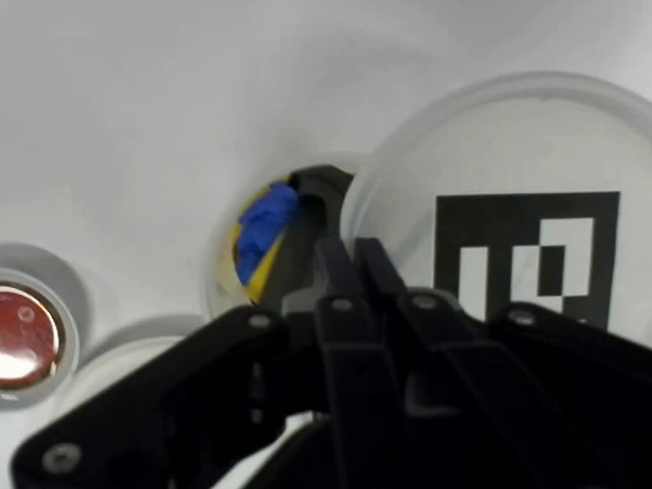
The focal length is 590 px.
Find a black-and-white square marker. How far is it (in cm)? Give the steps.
Location: (526, 245)
Endpoints: (435, 248), (614, 260)
Size in pixels = √((614 − 435)² + (260 − 248)²) = 179 px
Physical size ≈ 5.6 cm
Depth = focal length × physical size / size in pixels = 590 × 5.6 / 179 = 18.5 cm
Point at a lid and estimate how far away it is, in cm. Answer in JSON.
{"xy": [536, 196], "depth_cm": 18.2}
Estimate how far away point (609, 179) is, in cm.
18.1
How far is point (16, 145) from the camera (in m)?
0.31
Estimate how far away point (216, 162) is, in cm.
32.0
